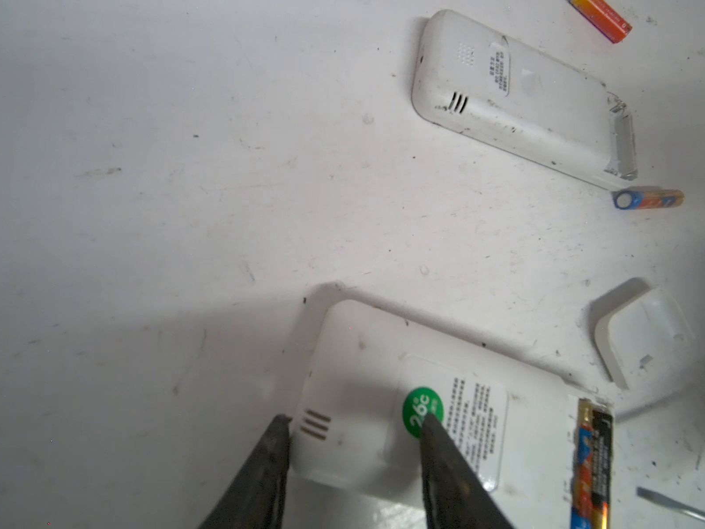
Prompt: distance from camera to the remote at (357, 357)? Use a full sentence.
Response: The picture puts the remote at (357, 357) at a depth of 3.8 inches.

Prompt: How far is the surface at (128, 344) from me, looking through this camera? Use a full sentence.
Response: From the look of it, the surface at (128, 344) is 3.8 inches from the camera.

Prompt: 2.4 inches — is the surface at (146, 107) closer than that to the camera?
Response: no

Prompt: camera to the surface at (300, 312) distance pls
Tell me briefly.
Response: The depth at the surface at (300, 312) is 4.4 inches.

